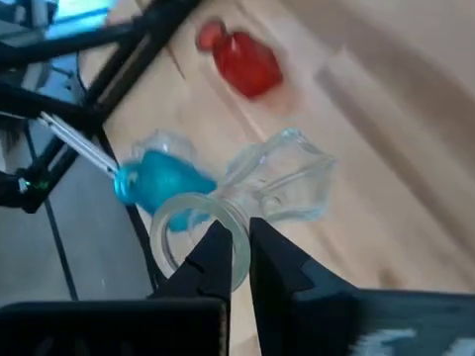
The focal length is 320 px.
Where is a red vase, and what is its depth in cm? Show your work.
Pixel: (246, 63)
Endpoints: (221, 74), (256, 40)
Apparent size = sqrt((256 - 221)**2 + (74 - 40)**2) = 49 px
Actual size ~ 5.3 cm
Depth = focal length * actual size / apparent size = 320 * 5.3 / 49 = 34.6 cm
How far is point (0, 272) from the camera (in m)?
2.708
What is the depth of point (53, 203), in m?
2.278
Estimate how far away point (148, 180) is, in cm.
34.7
